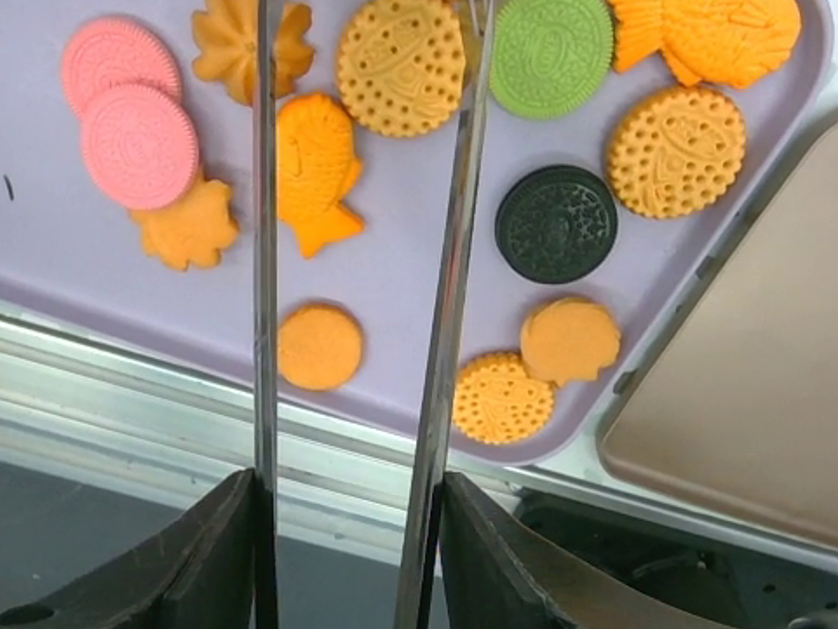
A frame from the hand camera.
### What lateral offset do the fingertips have to make up to be aligned with the purple tray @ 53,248 (centimetres)? Round it.
Left by 13 centimeters

### Tell me which way, left or right, the TCP should go for the pink cookie @ 138,133.
Left

### Give me the side offset to the orange fish cookie @ 722,30, measured from the fingertips. Use centimetres. Round it.
Right by 12 centimeters

### How far does the TCP still need to travel forward to reach the level of the purple tray (centimetres)? Round it.
16 centimeters

